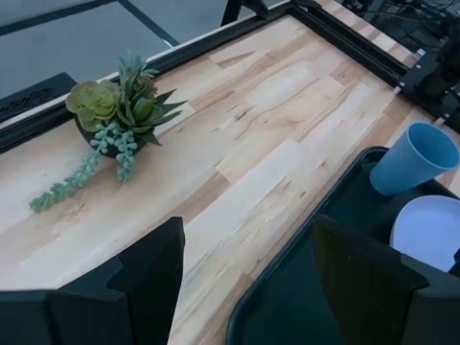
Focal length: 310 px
A horizontal line sweeps down the photo from the top edge. Which of the cup at [412, 162] or the small potted plant at [121, 110] does it touch first?
Answer:
the small potted plant
If the photo were rotated 90 degrees counterclockwise, would the cup at [412, 162] appear below or above the small potted plant at [121, 110]?
Answer:
above
From the camera's view, which side of the small potted plant at [121, 110] should you push, left or right, to slide it away from the cup at [412, 162]?
Answer:
right
Suppose a haze effect is added that grows stronger toward the top of the picture; which of the small potted plant at [121, 110] or the cup at [412, 162] looks hazier?
Answer:
the small potted plant
